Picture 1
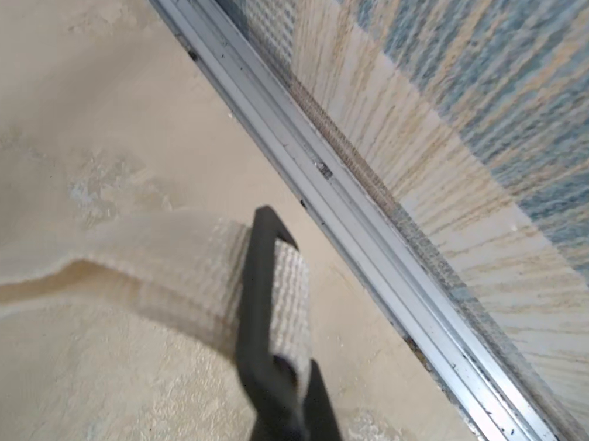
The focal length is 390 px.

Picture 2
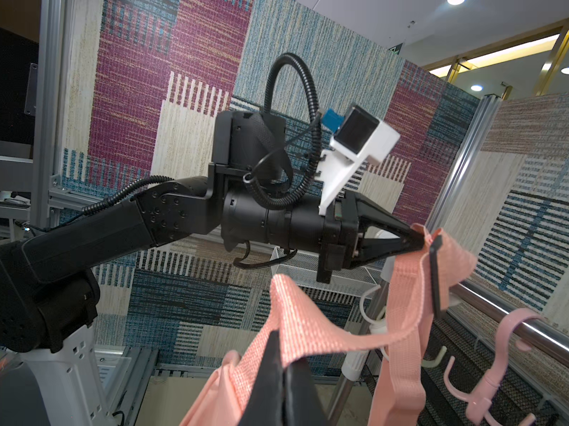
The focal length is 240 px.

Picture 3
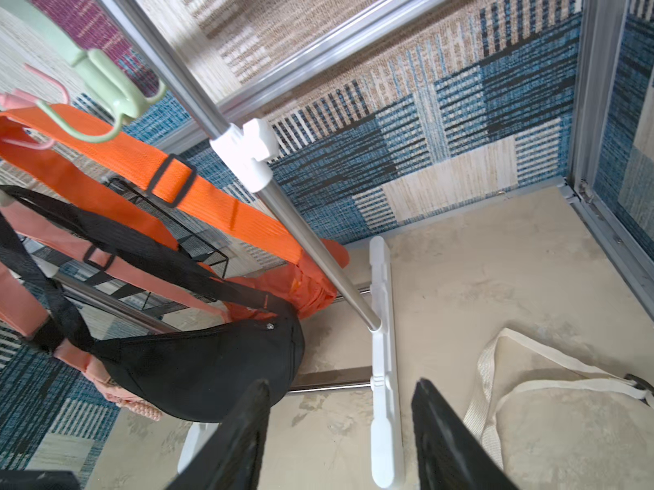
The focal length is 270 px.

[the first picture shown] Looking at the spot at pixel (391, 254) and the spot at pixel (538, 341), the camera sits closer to the spot at pixel (538, 341).
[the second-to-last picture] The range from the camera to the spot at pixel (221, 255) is 0.67 metres.
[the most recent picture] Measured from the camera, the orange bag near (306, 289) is 0.38 metres away.
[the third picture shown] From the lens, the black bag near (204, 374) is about 0.45 metres away.
